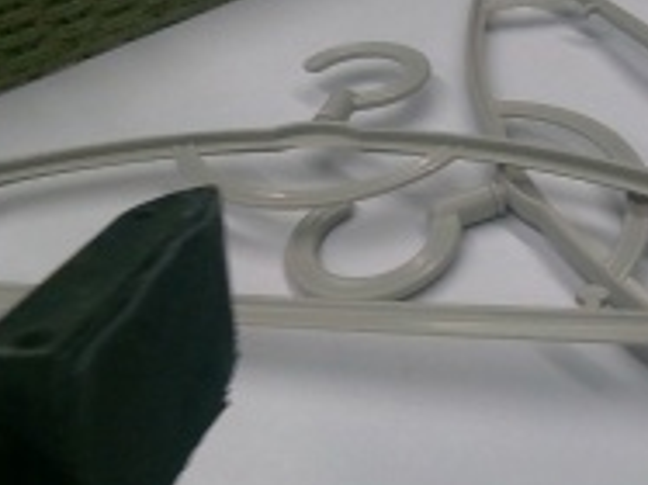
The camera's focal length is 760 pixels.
Is the surface at <233, 424> at less than 600 mm from the camera? Format: JSON
=> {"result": true}
Looking at this photo, what's the depth of the surface at <330, 479>, in millimetres? Format: JSON
=> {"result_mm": 212}
Determine the distance from the surface at <254, 237> to the surface at <116, 12>. (in millimetres) Format: JSON
=> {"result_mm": 219}
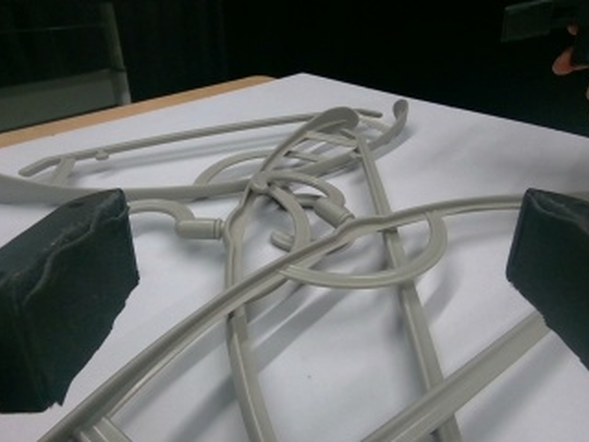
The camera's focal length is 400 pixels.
Is the surface at <551, 168> at less than 300 mm from the camera? Format: JSON
=> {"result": false}
Looking at this photo, what's the depth of the surface at <258, 124>, in millimetres? Format: JSON
=> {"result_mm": 392}
Determine the distance from the surface at <385, 146> to the surface at <551, 168>. (in millimetres) Format: JSON
=> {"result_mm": 157}
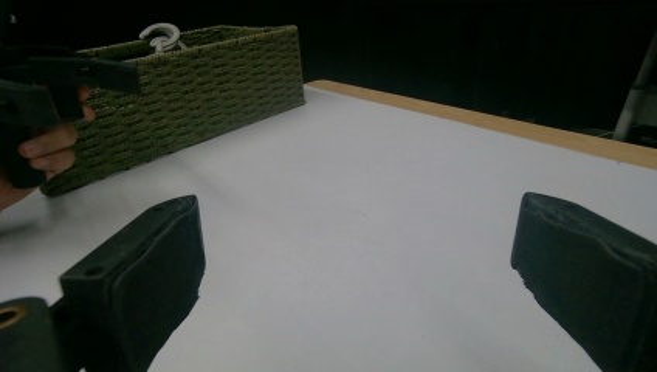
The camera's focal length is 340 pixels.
Is the surface at <279, 330> at less than 380 mm from the camera? Format: JSON
=> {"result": true}
Looking at this photo, what's the depth of the surface at <544, 101>, in millimetres? Format: JSON
=> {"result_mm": 1623}
Determine the distance from the surface at <279, 330> to the surface at <533, 126>. (in millimetres) Format: JSON
=> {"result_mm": 439}
